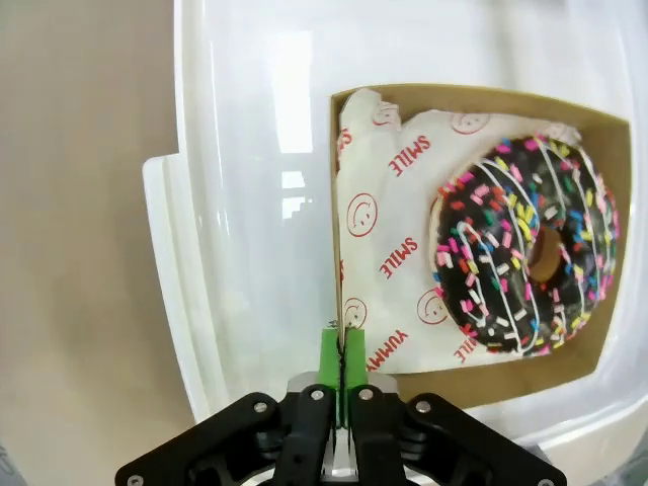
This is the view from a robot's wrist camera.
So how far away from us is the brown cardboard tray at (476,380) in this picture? The brown cardboard tray at (476,380) sits about 16.7 cm away.
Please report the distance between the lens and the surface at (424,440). I'd estimate 8.8 cm.
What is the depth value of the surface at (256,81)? That's 14.1 cm.
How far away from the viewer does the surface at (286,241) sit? Looks like 15.9 cm.
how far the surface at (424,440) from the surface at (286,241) Estimated: 10.0 cm.
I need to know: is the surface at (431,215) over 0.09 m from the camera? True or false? true
